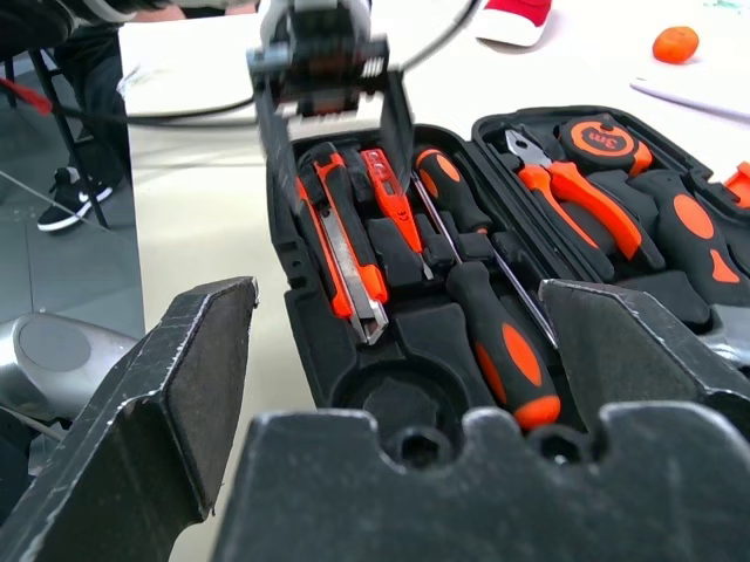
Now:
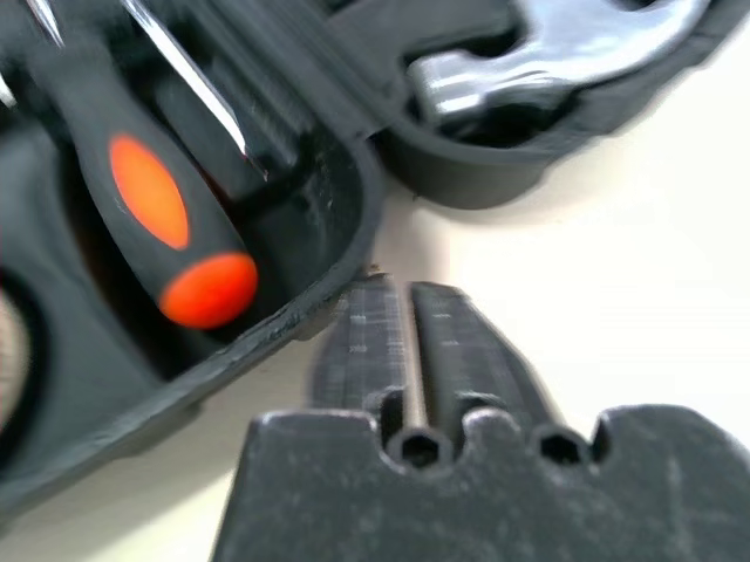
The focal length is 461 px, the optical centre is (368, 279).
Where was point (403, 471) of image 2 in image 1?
on the gripper
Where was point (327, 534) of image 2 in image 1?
on the gripper
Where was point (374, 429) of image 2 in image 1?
on the gripper
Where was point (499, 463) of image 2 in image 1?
on the gripper
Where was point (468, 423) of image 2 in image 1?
on the gripper
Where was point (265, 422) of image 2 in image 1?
on the gripper
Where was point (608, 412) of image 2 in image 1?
on the gripper
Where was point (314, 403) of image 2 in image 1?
on the gripper
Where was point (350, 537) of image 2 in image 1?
on the gripper
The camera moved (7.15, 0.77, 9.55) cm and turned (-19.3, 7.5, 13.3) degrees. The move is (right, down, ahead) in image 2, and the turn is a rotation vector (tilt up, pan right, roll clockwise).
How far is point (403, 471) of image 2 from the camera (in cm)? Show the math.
In image 1: it moves with the camera, so can't triangulate
Estimated depth ≈ 5.1 cm
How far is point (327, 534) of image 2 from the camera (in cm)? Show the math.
In image 1: it moves with the camera, so can't triangulate
Estimated depth ≈ 4.4 cm
